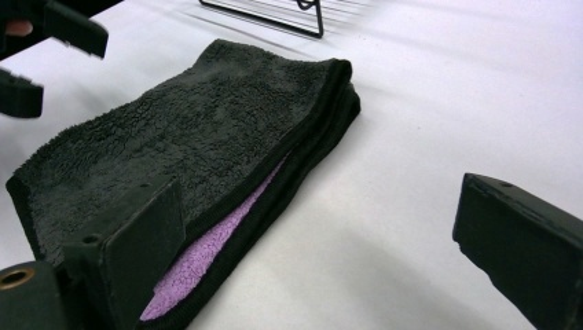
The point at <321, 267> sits 145 mm from the camera.
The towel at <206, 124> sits 195 mm from the camera.
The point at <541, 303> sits 67 mm from the camera.
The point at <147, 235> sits 71 mm from the camera.
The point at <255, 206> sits 160 mm from the camera.
